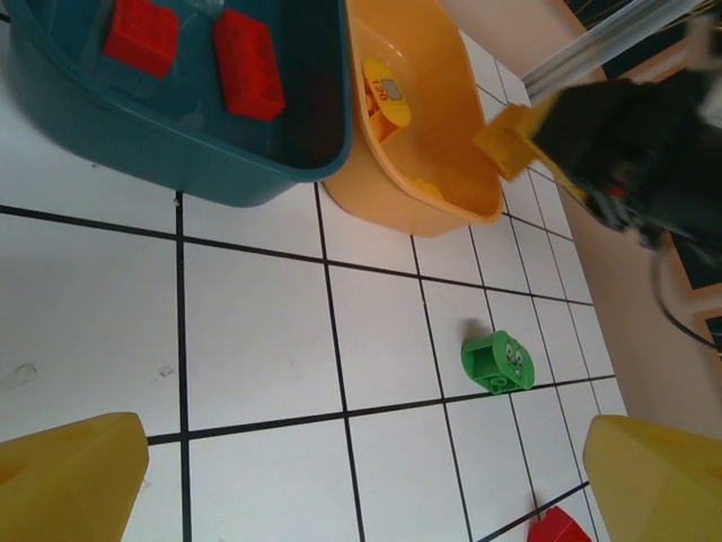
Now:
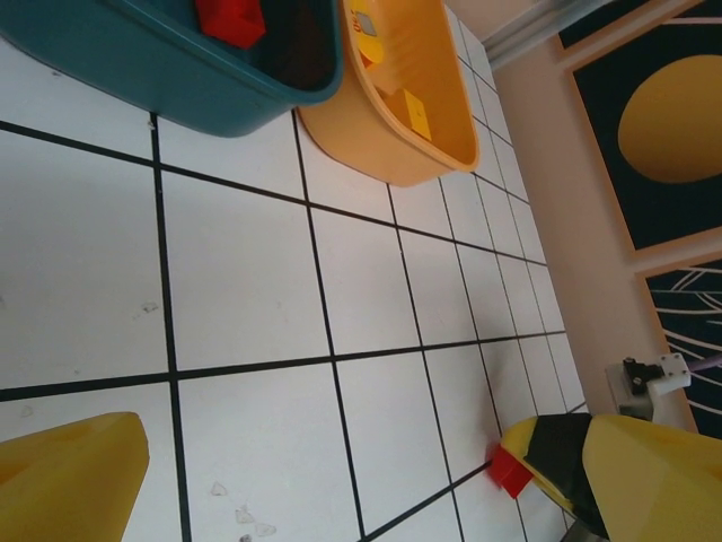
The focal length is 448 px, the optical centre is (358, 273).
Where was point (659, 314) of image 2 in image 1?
[721, 359]
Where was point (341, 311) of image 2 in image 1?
[356, 366]
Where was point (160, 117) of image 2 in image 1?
[186, 194]
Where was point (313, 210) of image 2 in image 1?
[330, 268]
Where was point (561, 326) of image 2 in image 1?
[609, 370]
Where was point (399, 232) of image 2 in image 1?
[422, 282]
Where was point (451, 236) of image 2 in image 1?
[481, 282]
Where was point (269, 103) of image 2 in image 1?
[276, 180]
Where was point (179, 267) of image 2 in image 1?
[196, 332]
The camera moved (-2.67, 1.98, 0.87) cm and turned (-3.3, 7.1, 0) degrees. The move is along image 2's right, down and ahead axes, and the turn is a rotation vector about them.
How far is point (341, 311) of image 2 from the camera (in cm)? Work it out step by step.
Match in image 1: (356, 366)
Lens distortion: small
Without the rotation = (356, 366) rotated by (3.3, -7.1, 0) degrees = (300, 340)
Shift in x = 300 − 341 = -41 px
Pixels from centre = 300 − 358 = -58 px
Depth = (focal length × move right − pixels from centre × move ahead) / shift = (448 × (-2.67) − (-58) × 0.87) / (-41) = (-1196.16 − (-50.46)) / (-41) = -1145.7 / (-41) = 27.9 cm
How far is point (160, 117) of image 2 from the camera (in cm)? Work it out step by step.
Match in image 1: (186, 194)
Lens distortion: small
Without the rotation = (186, 194) rotated by (3.3, -7.1, 0) degrees = (116, 162)
Shift in y = 162 − 117 = 45 px
Pixels from centre = 162 − 273 = -111 px
Depth = (focal length × move down − pixels from centre × move ahead) / shift = (448 × 1.98 − (-111) × 0.87) / 45 = (887.04 − (-96.57)) / 45 = 983.61 / 45 = 21.9 cm
